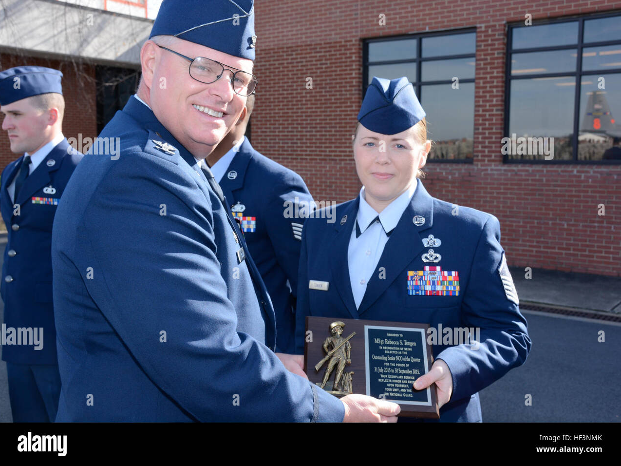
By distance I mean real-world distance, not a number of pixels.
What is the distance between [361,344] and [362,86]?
11.2 metres

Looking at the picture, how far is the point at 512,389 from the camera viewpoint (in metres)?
5.69

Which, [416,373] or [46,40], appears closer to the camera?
[416,373]

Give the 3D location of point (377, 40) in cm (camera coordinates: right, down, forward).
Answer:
(142, -409, 1256)

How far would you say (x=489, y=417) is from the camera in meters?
5.04

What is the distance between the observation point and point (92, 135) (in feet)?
68.9

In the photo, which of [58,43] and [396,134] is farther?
[58,43]

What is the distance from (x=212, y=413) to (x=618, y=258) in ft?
32.8

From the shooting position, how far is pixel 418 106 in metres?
2.76

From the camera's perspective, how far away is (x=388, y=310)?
2.56m

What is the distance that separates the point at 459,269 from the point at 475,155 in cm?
927

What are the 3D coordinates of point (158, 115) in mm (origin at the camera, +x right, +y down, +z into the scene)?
(-467, -360, 1819)

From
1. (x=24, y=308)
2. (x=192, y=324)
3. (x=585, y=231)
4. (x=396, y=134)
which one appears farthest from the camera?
(x=585, y=231)

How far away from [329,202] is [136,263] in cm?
1163

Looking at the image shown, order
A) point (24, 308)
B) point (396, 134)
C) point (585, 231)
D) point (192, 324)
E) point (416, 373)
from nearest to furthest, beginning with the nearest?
point (192, 324) < point (416, 373) < point (396, 134) < point (24, 308) < point (585, 231)

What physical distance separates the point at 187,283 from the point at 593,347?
6.50 meters

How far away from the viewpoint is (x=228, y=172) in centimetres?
368

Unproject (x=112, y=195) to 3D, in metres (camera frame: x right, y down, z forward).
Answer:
(-0.50, -0.09, 1.49)

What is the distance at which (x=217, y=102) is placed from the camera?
1849 millimetres

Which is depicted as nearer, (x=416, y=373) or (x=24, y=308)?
(x=416, y=373)

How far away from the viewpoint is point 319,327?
2.30 metres

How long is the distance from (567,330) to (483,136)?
4.84m
